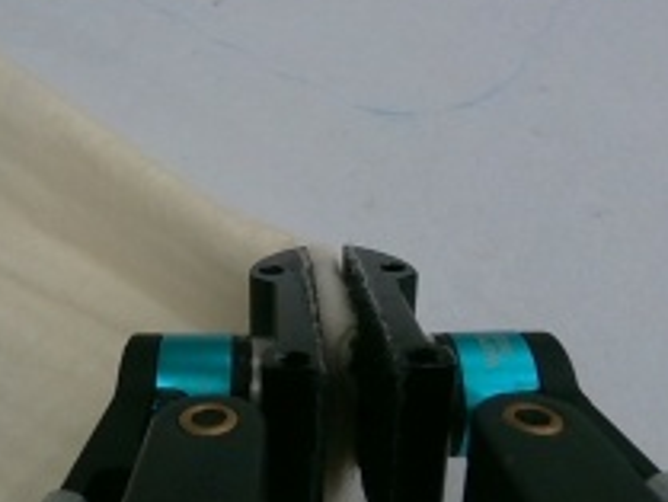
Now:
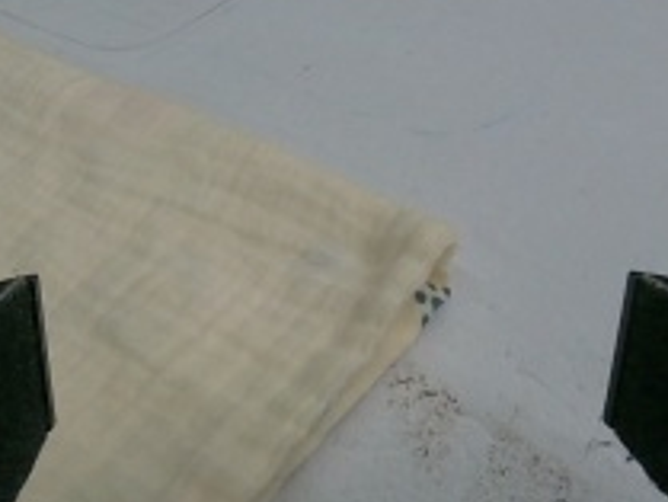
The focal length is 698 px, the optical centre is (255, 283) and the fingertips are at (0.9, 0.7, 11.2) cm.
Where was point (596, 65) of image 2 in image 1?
[607, 19]
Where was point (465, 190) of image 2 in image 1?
[436, 207]
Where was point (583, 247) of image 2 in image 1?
[602, 305]
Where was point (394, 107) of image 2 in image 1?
[338, 71]
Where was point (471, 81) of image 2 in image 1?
[445, 34]
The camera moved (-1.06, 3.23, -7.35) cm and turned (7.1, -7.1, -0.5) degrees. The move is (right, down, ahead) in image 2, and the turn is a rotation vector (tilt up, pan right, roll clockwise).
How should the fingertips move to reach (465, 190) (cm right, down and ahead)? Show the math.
Same point in image 1: (436, 207)
Lens distortion: small
Corrected for the turn = (436, 207) rotated by (-7.1, 7.1, 0.5) degrees = (531, 295)
Parallax in y = 295 - 190 = 105 px
Pixels from centre = 295 - 283 = 12 px
Depth = (focal length * move down - pixels from centre * move ahead) / parallax = (698 * 3.23 - 12 * (-7.35)) / 105 = (2254.54 - (-88.2)) / 105 = 2342.74 / 105 = 22.3 cm
Right of the camera = (x - centre x) * depth / focal length = (465 - 255) * 22.3 / 698 = 6.7 cm
Down from the camera = (y - centre y) * depth / focal length = (190 - 283) * 22.3 / 698 = -3.0 cm
From the fingertips = (right, down, depth) - fingertips = (6.7, -3.0, 22.3) - (0.9, 0.7, 11.2) = (5.8, -3.7, 11.1) cm
Would closing now pinch that exact spot? no
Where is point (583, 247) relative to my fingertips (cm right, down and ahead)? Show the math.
Same point in image 1: (602, 305)
Lens distortion: small
Corrected for the turn = (602, 305) rotated by (-7.1, 7.1, 0.5) degrees = (722, 401)
Parallax in y = 401 - 247 = 154 px
Pixels from centre = 401 - 283 = 118 px
Depth = (focal length * move down - pixels from centre * move ahead) / parallax = (698 * 3.23 - 118 * (-7.35)) / 154 = (2254.54 - (-867.3)) / 154 = 3121.84 / 154 = 20.3 cm
Right of the camera = (x - centre x) * depth / focal length = (583 - 255) * 20.3 / 698 = 9.5 cm
Down from the camera = (y - centre y) * depth / focal length = (247 - 283) * 20.3 / 698 = -1.0 cm
From the fingertips = (right, down, depth) - fingertips = (9.5, -1.0, 20.3) - (0.9, 0.7, 11.2) = (8.6, -1.7, 9.1) cm
Would closing now pinch that exact spot? no
